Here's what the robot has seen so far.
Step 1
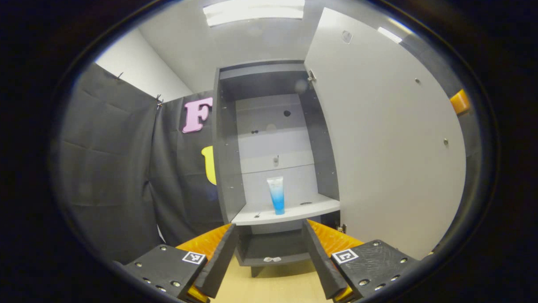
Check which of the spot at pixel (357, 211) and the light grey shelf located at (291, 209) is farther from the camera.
the light grey shelf located at (291, 209)

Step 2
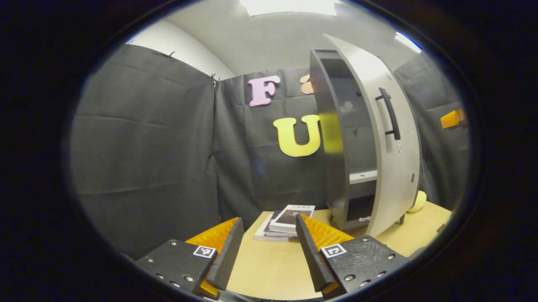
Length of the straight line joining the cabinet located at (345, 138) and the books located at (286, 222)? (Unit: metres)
0.539 metres

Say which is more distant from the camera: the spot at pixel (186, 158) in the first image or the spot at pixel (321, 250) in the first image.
the spot at pixel (186, 158) in the first image

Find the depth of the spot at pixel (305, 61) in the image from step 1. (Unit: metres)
0.512 metres

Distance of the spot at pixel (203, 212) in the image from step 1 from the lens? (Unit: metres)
0.940 metres

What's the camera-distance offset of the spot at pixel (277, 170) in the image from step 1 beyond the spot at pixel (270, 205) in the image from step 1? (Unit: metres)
0.136 metres

